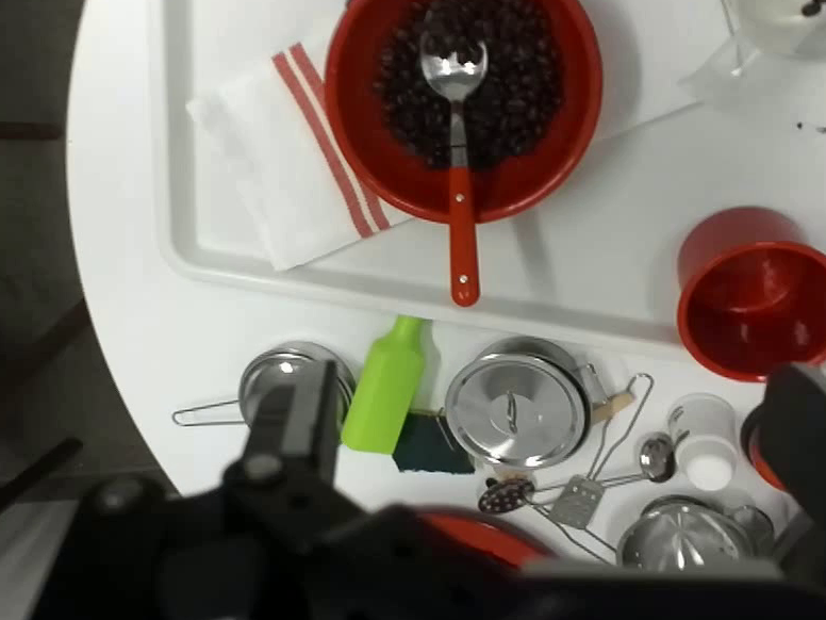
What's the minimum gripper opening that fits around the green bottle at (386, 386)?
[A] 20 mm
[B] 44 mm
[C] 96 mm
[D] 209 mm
B
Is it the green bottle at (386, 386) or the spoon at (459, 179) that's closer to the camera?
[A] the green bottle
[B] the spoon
B
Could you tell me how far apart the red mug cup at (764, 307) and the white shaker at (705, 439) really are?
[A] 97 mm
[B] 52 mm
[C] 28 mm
A
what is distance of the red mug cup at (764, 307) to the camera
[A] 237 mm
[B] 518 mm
B
